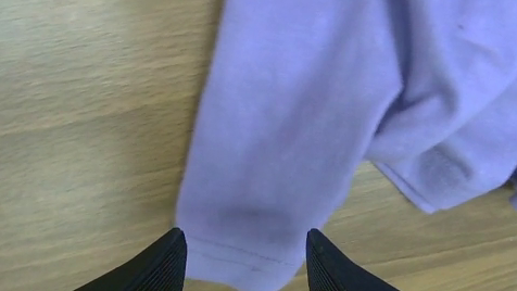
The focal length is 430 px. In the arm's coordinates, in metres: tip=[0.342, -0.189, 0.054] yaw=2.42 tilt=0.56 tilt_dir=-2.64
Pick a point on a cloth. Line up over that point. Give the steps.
Cloth: at (426, 49)
Going straight down, the gripper lands at: (230, 204)
Error right in the picture ≈ 0.065 m
Error up in the picture ≈ 0.062 m
Picture right, in the arm's axes = (cos(yaw), sin(yaw)) = (cos(2.42), sin(2.42)) = (-0.751, 0.661)
Picture up, in the arm's axes = (-sin(yaw), cos(yaw)) = (-0.661, -0.751)
Move = error right × picture right + error up × picture up = 0.065 × (-0.751, 0.661) + 0.062 × (-0.661, -0.751) = (-0.090, -0.004) m
Target = tip + move = (0.342, -0.189) + (-0.090, -0.004) = (0.252, -0.193) m
Distance to move = √((-0.090)² + (-0.004)²) = 0.090 m
Lined up before moving (within 0.02 m)? 0.090 ≥ 0.02, so no
